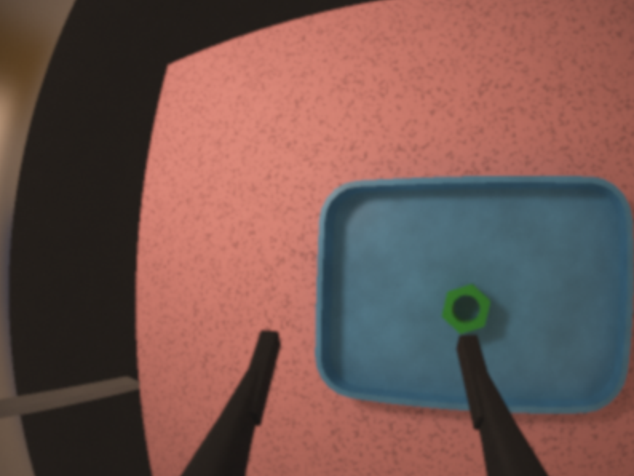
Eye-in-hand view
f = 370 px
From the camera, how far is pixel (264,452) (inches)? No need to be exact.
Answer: 15
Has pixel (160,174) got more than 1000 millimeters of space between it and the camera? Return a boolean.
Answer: False
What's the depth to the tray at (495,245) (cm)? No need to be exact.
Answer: 30
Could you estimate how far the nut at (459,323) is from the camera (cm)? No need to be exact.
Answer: 29
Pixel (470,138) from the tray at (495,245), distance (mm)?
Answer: 107
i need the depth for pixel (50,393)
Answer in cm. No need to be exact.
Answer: 139
